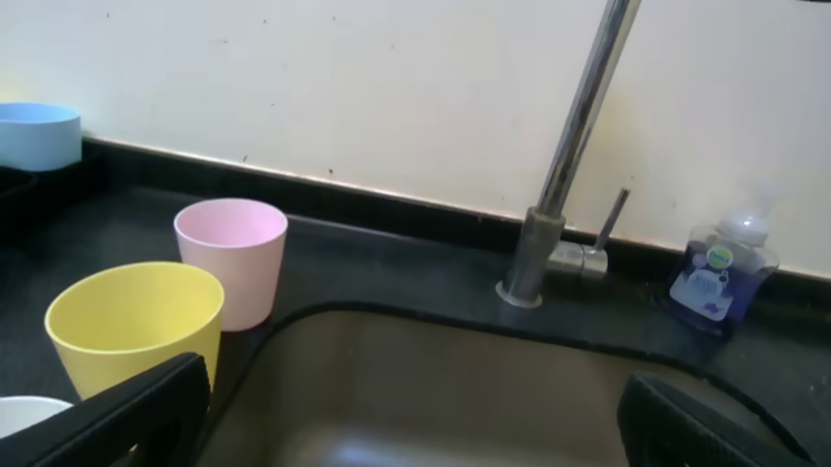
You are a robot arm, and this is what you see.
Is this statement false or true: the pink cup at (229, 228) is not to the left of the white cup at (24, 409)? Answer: True.
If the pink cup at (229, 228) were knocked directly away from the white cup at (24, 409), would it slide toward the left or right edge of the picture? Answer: Right.
